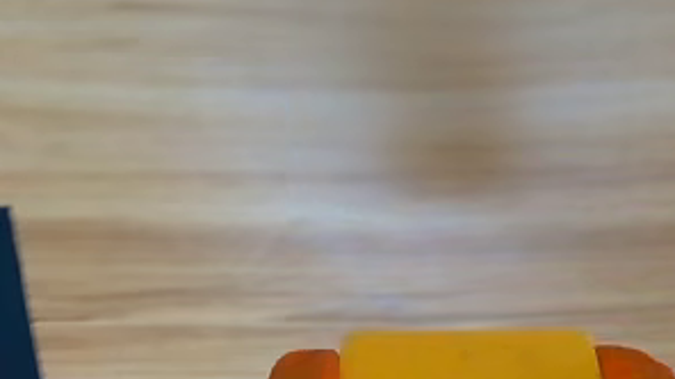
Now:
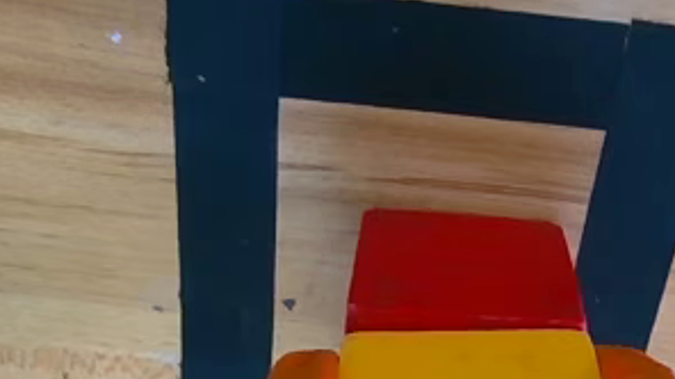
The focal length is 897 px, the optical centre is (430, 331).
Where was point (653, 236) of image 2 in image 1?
[16, 338]
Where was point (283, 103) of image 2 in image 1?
out of view
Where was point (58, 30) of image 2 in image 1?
out of view
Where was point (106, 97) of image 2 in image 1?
out of view
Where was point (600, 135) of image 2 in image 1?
out of view
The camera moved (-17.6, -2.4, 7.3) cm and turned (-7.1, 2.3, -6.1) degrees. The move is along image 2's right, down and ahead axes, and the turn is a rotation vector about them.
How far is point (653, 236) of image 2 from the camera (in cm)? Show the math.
Same point in image 1: (16, 338)
Lens distortion: small
Corrected for the turn = (16, 338) rotated by (7.1, -2.3, 6.1) degrees = (-25, 178)
Parallax in x = -25 - 653 = -678 px
Pixels from centre = -25 - 430 = -455 px
Depth = (focal length * move right - pixels from centre * move ahead) / parallax = (897 * (-17.6) - (-455) * 7.3) / (-678) = (-15787.2 - (-3321.5)) / (-678) = -12465.7 / (-678) = 18.4 cm
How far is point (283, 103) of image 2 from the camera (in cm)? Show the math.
Same point in image 1: out of view, so can't triangulate
Depth ≈ 16.8 cm
